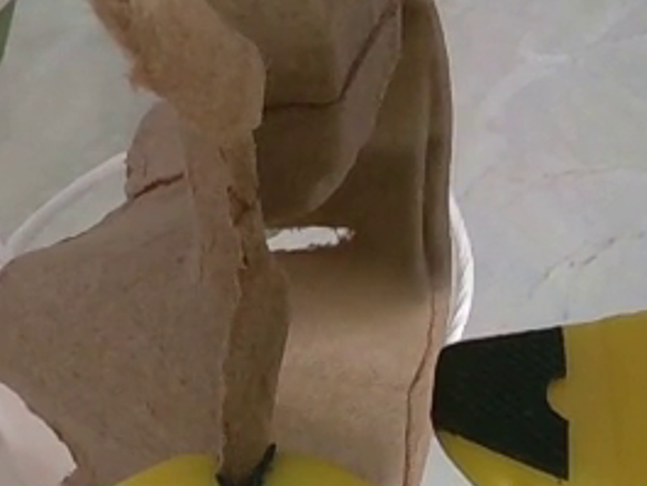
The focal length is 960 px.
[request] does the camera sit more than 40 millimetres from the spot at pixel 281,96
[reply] yes
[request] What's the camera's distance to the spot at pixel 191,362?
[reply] 10.4 centimetres
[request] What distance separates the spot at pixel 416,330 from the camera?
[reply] 13.1 centimetres
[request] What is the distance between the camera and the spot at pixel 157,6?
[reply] 7.4 centimetres
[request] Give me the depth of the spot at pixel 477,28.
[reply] 61.7 centimetres
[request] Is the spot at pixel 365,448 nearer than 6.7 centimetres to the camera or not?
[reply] no
